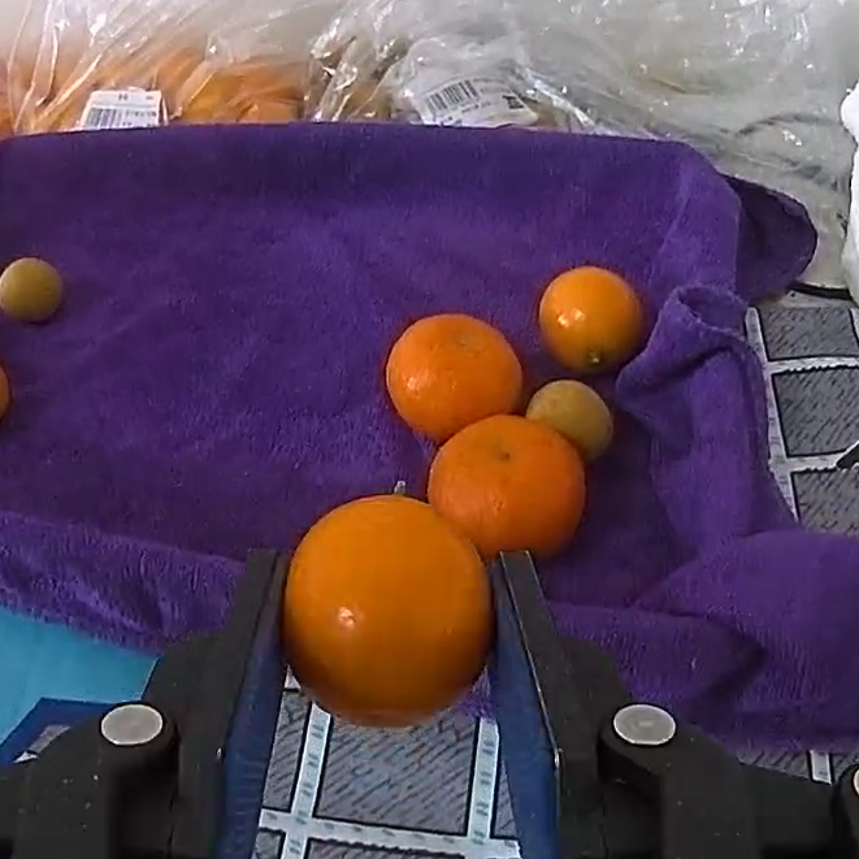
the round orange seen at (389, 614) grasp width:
2.8 centimeters
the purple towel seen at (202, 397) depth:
26.7 centimeters
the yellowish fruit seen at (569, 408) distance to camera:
22.2 centimeters
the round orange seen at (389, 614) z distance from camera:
9.9 centimeters
